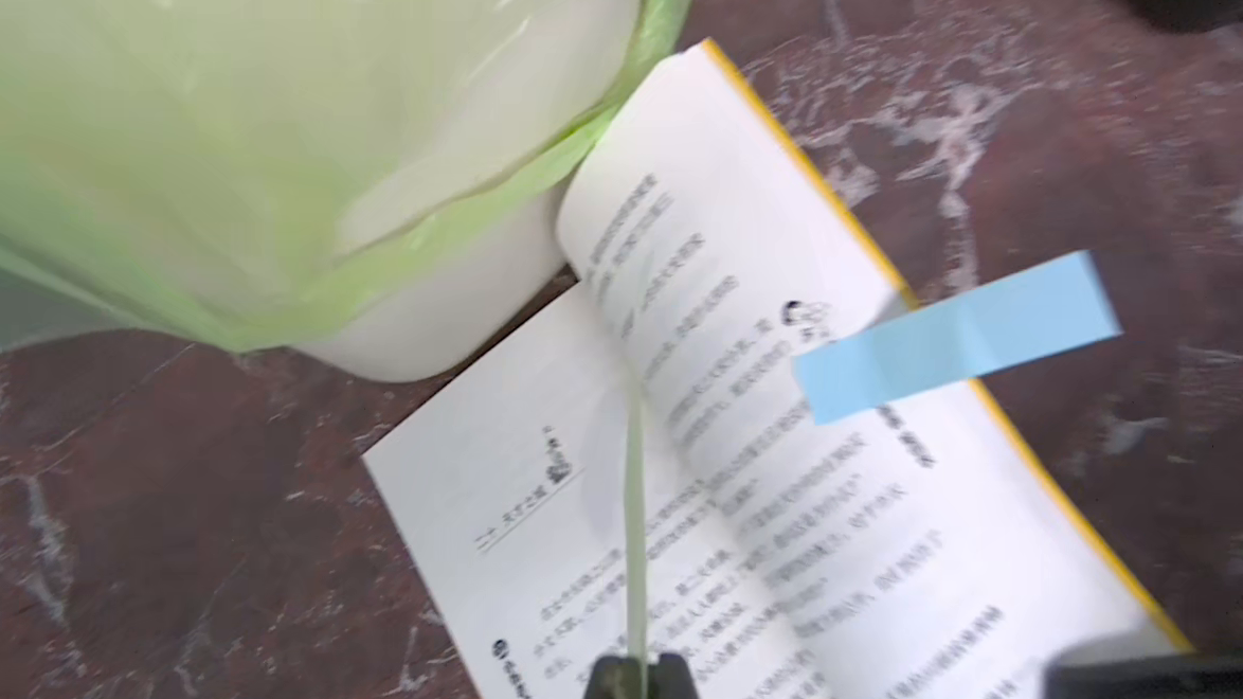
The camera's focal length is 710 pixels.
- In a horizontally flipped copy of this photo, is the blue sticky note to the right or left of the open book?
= left
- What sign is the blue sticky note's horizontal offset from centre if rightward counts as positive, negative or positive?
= positive
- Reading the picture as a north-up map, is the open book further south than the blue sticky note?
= yes
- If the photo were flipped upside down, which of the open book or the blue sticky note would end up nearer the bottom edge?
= the blue sticky note
